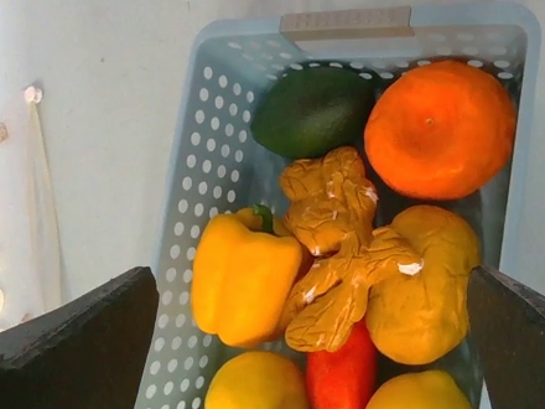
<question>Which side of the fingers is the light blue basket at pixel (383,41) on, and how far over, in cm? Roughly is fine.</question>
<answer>right 4</answer>
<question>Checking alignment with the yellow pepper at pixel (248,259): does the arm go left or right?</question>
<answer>left</answer>
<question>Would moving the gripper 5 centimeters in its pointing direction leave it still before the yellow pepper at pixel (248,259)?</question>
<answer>Yes.</answer>
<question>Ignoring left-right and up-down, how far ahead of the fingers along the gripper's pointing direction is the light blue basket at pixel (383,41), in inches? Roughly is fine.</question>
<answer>7</answer>
